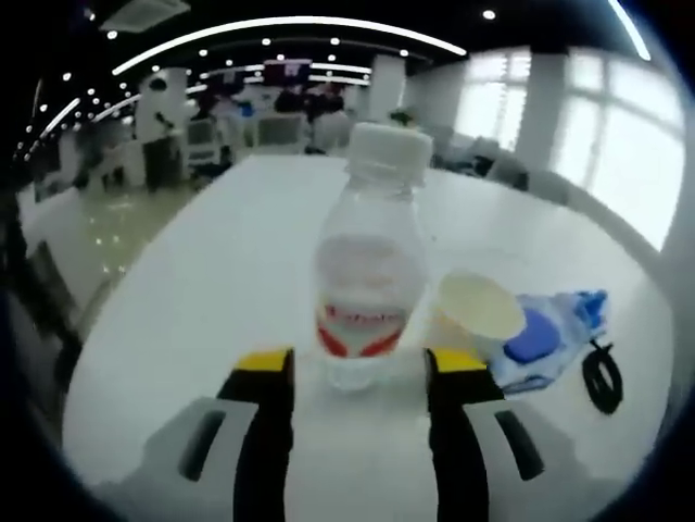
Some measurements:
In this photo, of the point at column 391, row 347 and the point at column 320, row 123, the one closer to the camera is the point at column 391, row 347.
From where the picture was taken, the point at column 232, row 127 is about 253.6 centimetres away.
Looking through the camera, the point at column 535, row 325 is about 21.4 centimetres away.
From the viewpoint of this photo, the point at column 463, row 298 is 14.6 centimetres away.
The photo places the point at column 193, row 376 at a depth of 13.8 centimetres.
